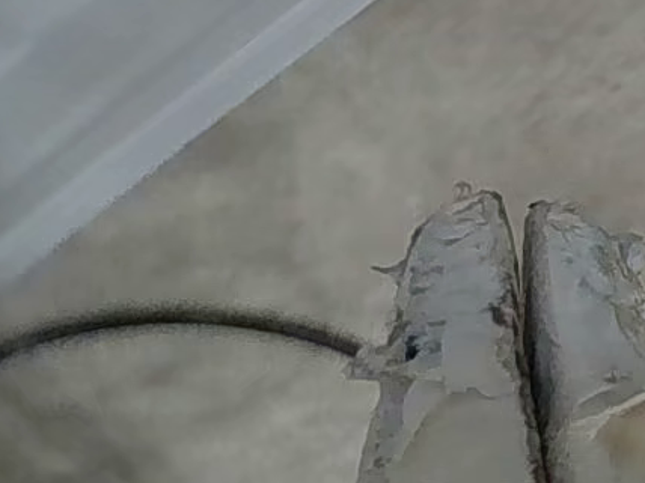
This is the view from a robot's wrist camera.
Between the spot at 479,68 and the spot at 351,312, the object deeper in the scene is the spot at 351,312.
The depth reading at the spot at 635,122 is 33.3 centimetres.
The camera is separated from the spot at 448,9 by 29.9 centimetres.
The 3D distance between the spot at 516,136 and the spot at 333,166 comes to 6.4 centimetres.
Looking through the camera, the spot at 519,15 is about 30.2 centimetres away.
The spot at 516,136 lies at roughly 33.4 centimetres from the camera.
